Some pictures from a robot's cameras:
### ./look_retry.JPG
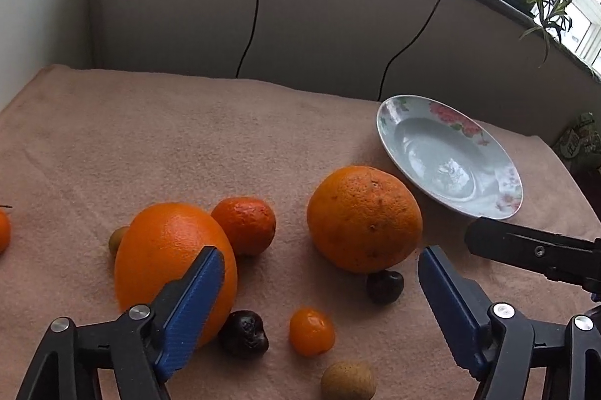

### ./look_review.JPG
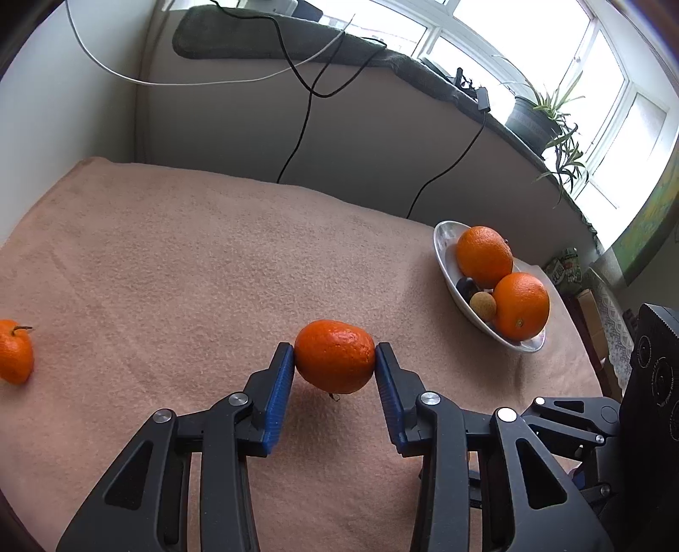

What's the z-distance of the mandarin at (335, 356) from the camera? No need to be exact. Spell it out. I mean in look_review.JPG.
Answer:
Eleven centimetres
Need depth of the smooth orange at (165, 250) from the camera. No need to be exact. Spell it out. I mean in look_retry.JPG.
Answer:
Eleven centimetres
